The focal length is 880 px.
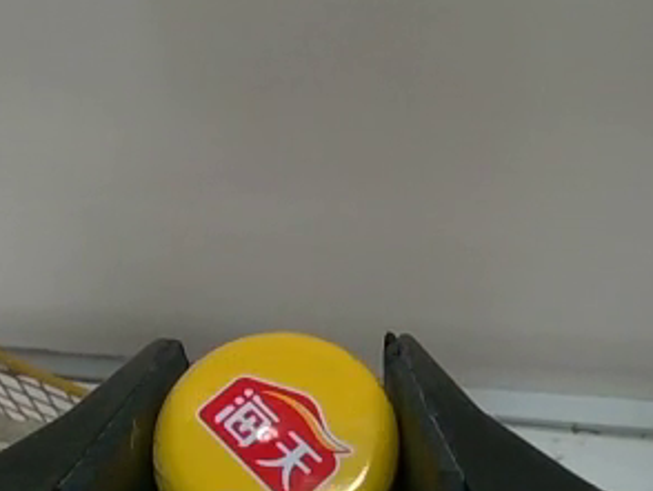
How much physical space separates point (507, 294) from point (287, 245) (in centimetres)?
13.1

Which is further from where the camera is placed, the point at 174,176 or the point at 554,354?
the point at 554,354

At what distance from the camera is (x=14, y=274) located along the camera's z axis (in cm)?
56.8

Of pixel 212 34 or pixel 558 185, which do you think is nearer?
pixel 212 34

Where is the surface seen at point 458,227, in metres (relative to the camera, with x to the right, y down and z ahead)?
(0.071, -0.010, 0.474)

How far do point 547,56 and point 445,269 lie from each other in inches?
6.18

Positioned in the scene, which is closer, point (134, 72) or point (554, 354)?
point (134, 72)

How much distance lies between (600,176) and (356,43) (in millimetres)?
139

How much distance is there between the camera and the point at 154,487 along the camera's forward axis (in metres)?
0.11

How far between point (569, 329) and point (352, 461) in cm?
44.2

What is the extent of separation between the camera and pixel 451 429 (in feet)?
0.33

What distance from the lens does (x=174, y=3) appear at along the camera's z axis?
388 mm

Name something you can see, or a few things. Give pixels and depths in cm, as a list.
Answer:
- yellow cap [276,447]: 11.4 cm

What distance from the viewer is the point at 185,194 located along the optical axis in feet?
1.59

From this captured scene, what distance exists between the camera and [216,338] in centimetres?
59.2

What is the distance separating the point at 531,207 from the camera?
455mm

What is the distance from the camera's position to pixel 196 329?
23.15 inches

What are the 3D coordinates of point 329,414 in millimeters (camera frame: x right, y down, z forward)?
(0, 23, 119)
